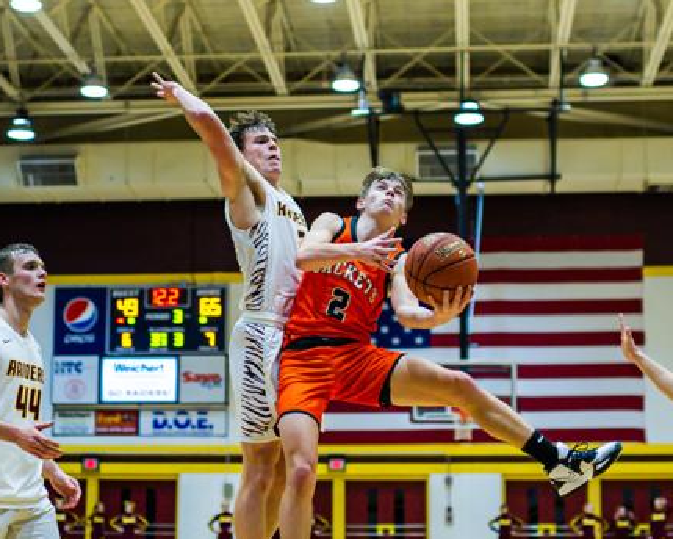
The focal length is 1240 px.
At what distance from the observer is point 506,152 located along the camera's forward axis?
22233mm

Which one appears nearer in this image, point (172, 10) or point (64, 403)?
point (172, 10)

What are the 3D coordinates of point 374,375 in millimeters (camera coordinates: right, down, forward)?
(182, 502, 5869)

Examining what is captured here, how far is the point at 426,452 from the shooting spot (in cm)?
2294

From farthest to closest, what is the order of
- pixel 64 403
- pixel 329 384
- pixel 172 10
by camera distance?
pixel 64 403 → pixel 172 10 → pixel 329 384

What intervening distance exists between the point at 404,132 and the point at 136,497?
8.61 m

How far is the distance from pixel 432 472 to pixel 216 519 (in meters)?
4.08

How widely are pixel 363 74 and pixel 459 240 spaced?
13981 millimetres

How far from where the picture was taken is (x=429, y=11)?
20.2 metres

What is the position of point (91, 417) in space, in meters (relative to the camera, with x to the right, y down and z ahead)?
(-4.64, 2.80, 23.26)

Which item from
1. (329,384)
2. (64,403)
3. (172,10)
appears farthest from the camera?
(64,403)

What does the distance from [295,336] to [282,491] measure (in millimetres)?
849

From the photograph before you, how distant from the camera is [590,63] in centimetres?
1857

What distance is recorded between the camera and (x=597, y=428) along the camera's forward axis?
2237 cm

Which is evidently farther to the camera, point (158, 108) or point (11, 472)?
point (158, 108)

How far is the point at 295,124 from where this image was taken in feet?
77.0

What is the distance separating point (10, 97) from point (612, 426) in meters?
12.2

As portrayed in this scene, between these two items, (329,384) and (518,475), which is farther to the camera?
(518,475)

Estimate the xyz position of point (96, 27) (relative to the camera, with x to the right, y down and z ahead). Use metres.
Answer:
(-3.71, -3.73, 19.03)

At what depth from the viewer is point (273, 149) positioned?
639 centimetres

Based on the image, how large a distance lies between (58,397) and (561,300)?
959cm

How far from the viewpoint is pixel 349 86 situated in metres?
18.1

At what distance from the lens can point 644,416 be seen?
2258 cm
